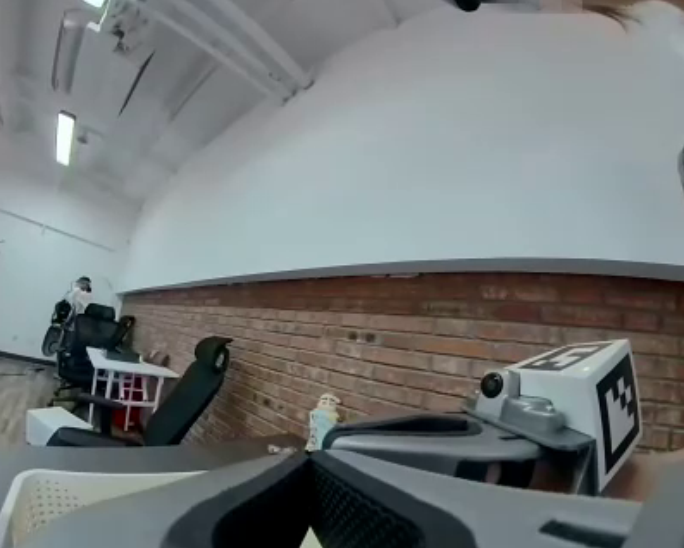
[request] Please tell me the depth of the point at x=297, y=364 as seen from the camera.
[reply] Approximately 1063 mm.
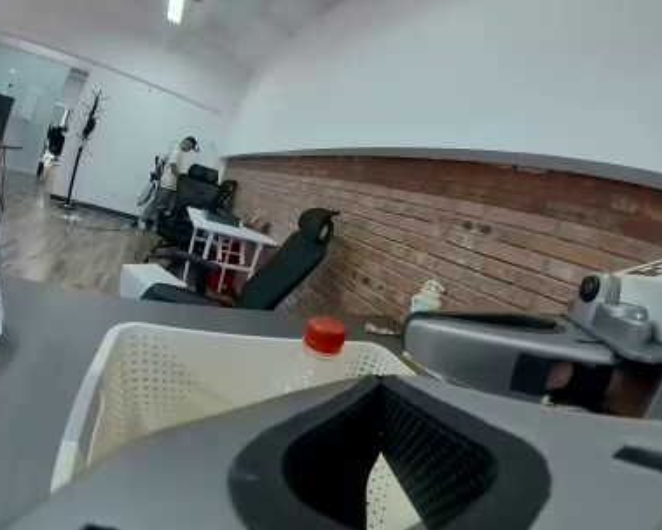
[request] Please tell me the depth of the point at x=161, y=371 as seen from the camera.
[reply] Approximately 284 mm.
